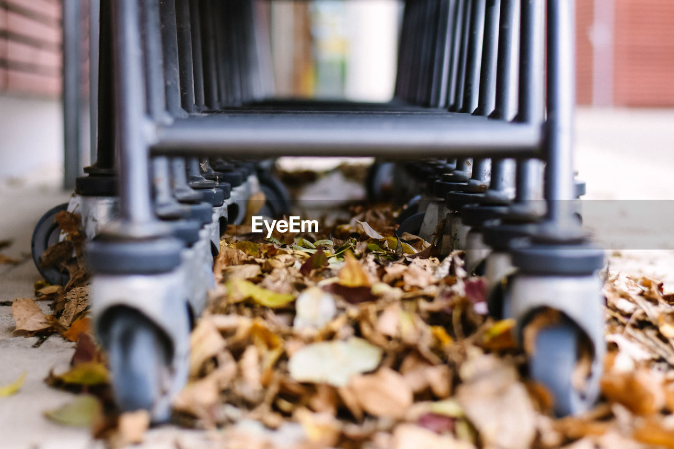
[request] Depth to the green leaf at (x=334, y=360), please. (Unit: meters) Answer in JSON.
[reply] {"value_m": 0.961}
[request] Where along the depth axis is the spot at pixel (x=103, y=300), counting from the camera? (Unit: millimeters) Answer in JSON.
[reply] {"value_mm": 906}
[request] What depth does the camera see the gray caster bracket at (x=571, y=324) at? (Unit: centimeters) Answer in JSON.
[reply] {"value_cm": 93.2}
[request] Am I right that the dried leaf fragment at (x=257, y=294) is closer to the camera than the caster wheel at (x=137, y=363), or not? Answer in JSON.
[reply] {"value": false}
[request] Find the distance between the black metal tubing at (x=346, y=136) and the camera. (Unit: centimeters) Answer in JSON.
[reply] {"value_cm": 99.4}
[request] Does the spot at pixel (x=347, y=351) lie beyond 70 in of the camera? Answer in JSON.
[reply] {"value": false}
